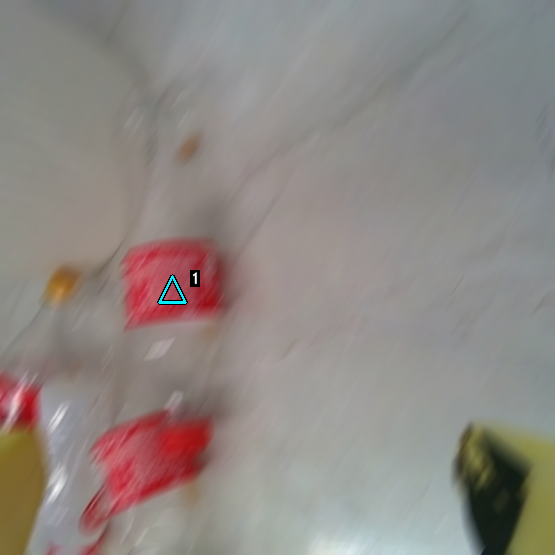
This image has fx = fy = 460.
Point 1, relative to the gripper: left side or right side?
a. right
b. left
b
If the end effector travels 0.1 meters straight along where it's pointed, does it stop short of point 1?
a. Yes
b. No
a
